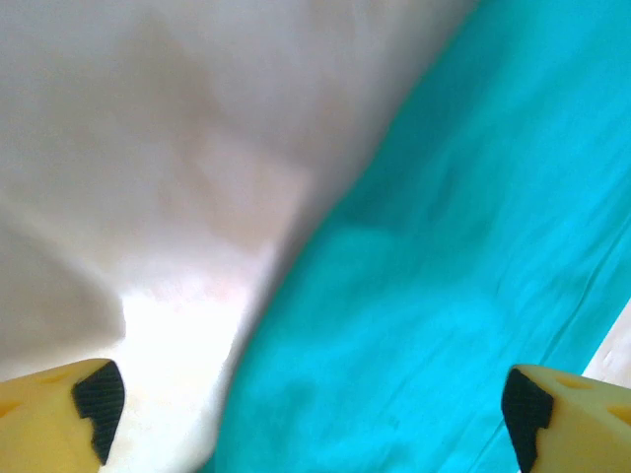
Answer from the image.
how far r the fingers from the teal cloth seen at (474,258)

Roughly 8.7 cm

